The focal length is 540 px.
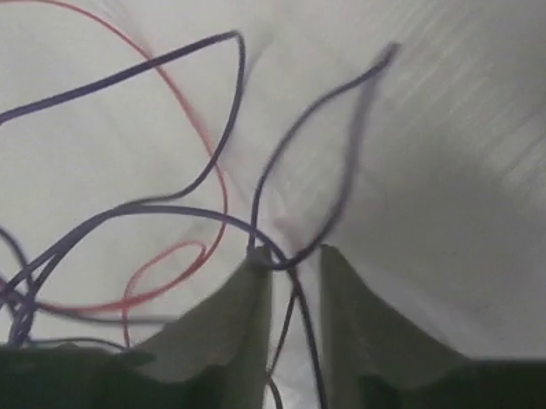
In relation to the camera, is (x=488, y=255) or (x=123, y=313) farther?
(x=123, y=313)

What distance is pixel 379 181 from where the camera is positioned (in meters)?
0.153

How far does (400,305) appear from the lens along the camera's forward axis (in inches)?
6.06

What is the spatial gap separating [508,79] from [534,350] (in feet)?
0.230

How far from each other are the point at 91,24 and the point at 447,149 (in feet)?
0.449

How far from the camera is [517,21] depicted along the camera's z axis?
0.429 ft

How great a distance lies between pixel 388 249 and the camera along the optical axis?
154mm

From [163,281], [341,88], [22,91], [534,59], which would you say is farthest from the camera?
[22,91]

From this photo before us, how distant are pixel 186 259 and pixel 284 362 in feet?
0.161

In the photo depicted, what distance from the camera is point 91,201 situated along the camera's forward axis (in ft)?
0.692

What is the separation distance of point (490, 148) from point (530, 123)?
0.44 inches

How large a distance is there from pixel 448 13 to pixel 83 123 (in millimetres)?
137

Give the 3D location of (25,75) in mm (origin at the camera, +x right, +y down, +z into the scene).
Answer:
(-98, -52, 222)

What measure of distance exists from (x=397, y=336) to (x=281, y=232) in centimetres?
8.6

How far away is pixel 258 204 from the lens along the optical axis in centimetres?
17.4

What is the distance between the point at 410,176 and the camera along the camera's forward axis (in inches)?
5.84

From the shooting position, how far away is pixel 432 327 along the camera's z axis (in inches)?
5.90

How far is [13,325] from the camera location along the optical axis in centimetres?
24.0

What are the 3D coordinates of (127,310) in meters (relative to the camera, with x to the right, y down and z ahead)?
(-0.054, 0.039, 0.208)

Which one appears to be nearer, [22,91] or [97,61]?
[97,61]

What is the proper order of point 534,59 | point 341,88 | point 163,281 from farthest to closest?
1. point 163,281
2. point 341,88
3. point 534,59

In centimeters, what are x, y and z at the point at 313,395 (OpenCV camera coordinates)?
(1.3, 6.0, 17.1)

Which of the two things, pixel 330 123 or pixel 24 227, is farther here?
pixel 24 227
